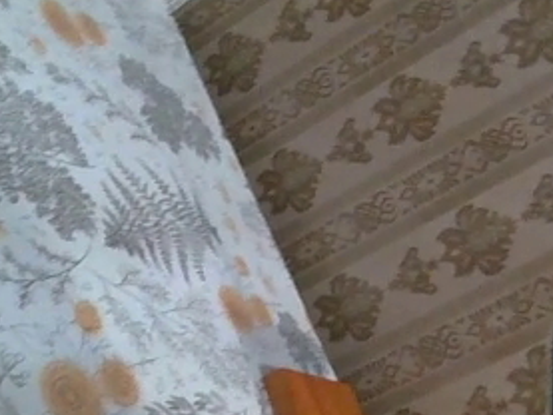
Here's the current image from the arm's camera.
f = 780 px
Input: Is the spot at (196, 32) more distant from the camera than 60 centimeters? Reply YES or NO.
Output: YES.
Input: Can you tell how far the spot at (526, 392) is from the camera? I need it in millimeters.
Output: 661 millimeters.
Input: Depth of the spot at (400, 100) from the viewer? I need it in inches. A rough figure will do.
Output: 29 inches.
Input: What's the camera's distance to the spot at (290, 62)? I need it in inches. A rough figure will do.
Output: 32 inches.
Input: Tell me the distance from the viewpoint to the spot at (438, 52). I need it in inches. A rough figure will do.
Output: 29 inches.
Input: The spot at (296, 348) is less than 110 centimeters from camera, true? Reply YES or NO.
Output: YES.
